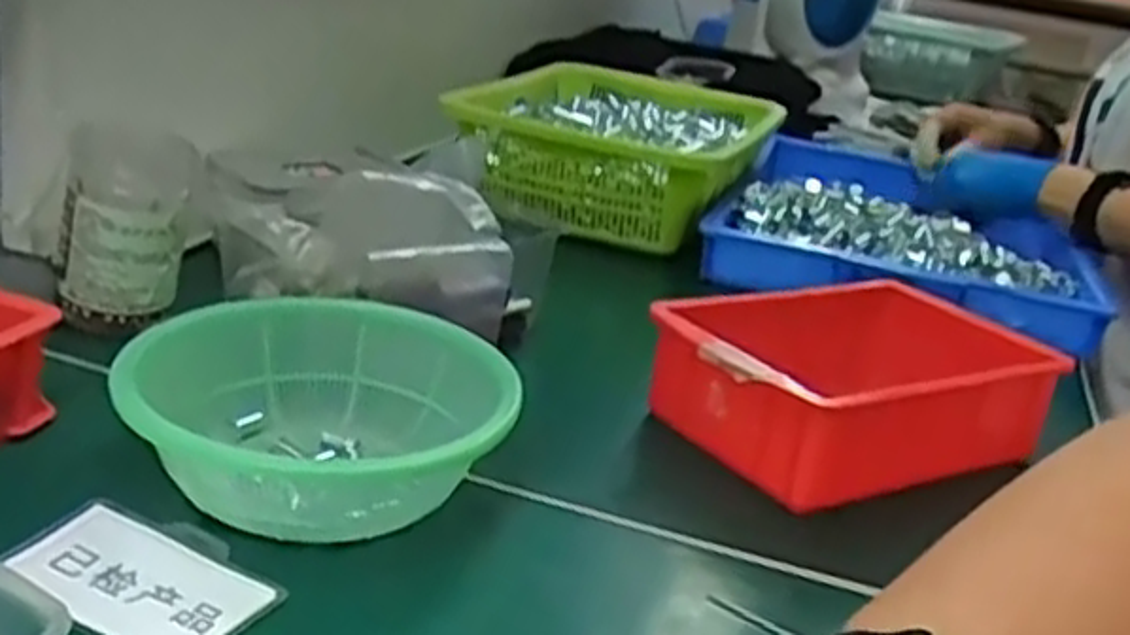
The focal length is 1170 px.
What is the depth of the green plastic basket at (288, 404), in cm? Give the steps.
Opposite edges: (111, 404), (522, 404)
True size ~ 17.9 cm
Apparent size = 522 - 111 = 411 px
Depth = focal length * true size / apparent size = 1170 * 17.9 / 411 = 51.0 cm
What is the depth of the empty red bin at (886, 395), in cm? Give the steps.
Opposite edges: (648, 407), (1075, 365)
True size ~ 23.0 cm
Apparent size = sqrt((1075 - 648)**2 + (407 - 365)**2) = 429 px
Depth = focal length * true size / apparent size = 1170 * 23.0 / 429 = 62.7 cm
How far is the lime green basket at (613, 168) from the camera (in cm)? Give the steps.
Opposite edges: (439, 95), (757, 158)
True size ~ 28.4 cm
Apparent size = sqrt((757 - 439)**2 + (158 - 95)**2) = 324 px
Depth = focal length * true size / apparent size = 1170 * 28.4 / 324 = 102.6 cm
